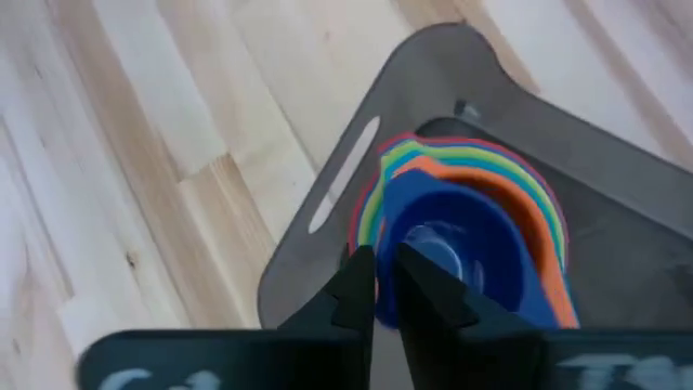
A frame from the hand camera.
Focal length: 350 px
Can you tell how far the dark blue cup at pixel x=455, y=244 is from the camera? Report lengths in m. Answer: 0.127
Can you tell how far point x=5, y=289 is from the camera? Report lengths in m. Answer: 0.264
Can you tell how far the grey translucent basket at pixel x=325, y=195 is from the camera? Report lengths in m. Answer: 0.213
Can you tell how far point x=431, y=78 is from the camera? Report lengths in m. Answer: 0.202
Can you tell how far point x=413, y=322 is from the camera? Report lengths in m. Answer: 0.081
Can you tell how far point x=148, y=102 is from the camera? Report lengths in m. Answer: 0.244
How far back from the lens is point x=492, y=237? Report lengths in m. Answer: 0.120
i need the depth for point x=1, y=107
Report lengths in m. Answer: 0.273
